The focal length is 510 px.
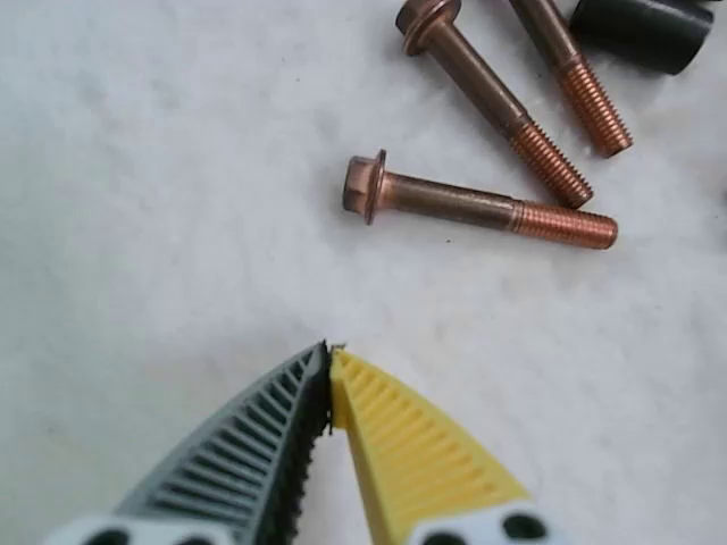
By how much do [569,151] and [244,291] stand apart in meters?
0.103

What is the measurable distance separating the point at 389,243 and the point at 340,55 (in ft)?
0.202

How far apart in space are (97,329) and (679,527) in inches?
6.52

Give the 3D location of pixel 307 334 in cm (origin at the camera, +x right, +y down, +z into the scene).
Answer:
(-1.6, 1.7, 14.4)

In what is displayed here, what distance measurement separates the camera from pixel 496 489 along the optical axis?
0.084 metres

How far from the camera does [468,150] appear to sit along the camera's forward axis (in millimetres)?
152

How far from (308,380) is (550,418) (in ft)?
0.226

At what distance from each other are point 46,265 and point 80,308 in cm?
1.7

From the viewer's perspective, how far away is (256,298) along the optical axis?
0.481 ft

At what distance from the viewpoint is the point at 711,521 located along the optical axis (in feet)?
0.431

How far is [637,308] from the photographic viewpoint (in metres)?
0.142

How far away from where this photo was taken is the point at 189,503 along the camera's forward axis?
0.079 m

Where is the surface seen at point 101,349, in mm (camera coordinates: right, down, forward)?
(-74, 22, 146)

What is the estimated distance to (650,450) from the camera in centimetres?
13.5

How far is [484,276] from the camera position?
0.145 metres

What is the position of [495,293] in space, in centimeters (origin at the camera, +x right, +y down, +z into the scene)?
(3.7, 0.6, 14.4)

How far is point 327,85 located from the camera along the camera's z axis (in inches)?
6.18
